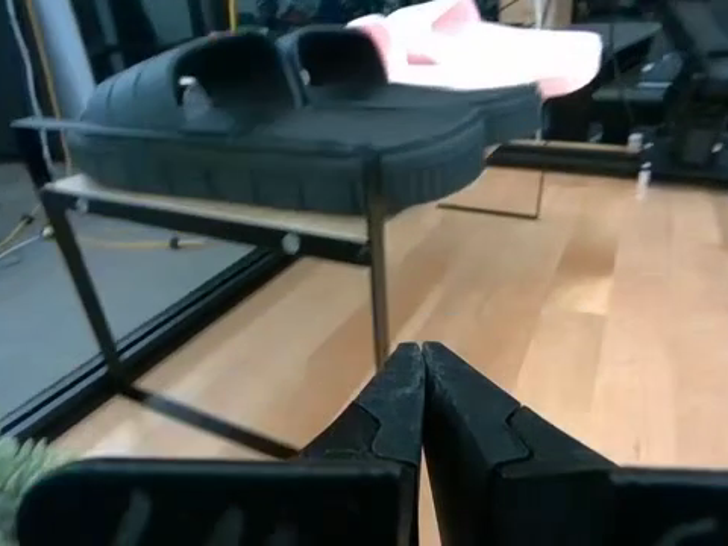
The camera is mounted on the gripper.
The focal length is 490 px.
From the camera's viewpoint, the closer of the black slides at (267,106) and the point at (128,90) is the point at (128,90).
